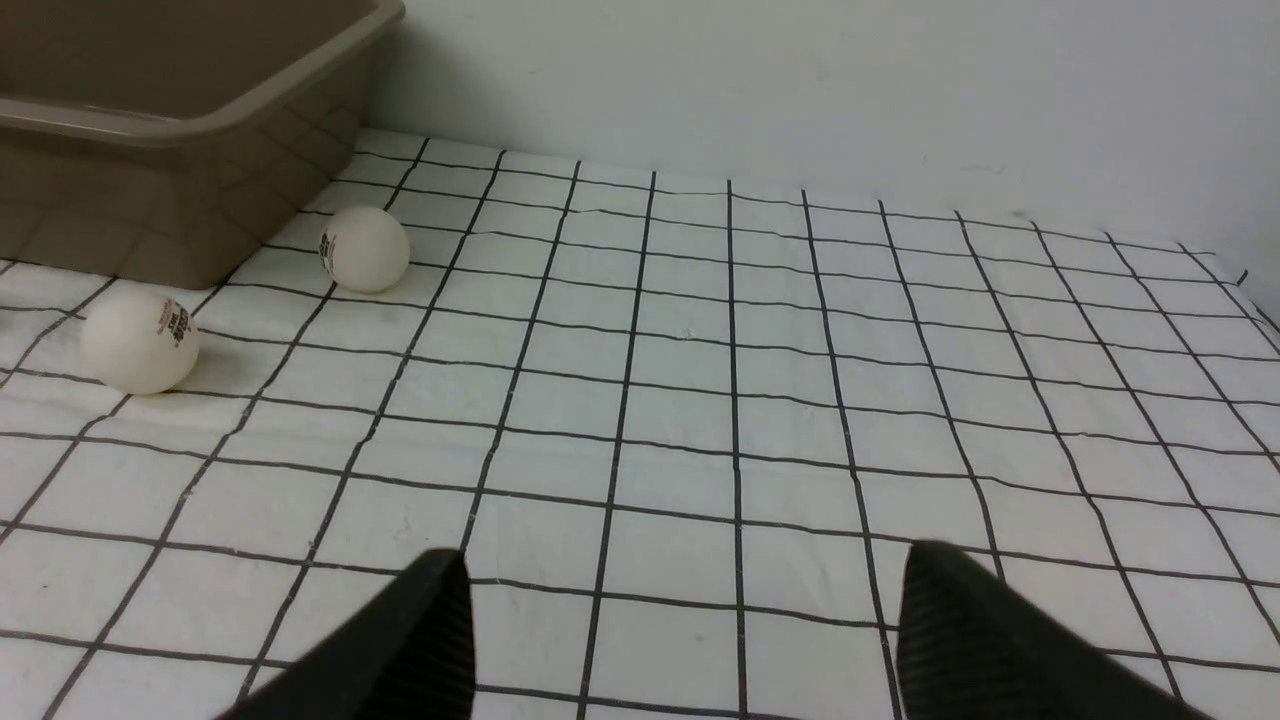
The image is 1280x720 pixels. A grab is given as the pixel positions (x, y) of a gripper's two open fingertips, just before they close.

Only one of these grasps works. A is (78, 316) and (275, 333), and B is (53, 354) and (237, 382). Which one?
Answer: B

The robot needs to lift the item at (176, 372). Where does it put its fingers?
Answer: [[76, 365], [219, 363]]

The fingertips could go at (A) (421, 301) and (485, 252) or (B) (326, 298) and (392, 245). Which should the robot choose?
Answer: B

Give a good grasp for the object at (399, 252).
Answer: [[318, 312], [433, 246]]

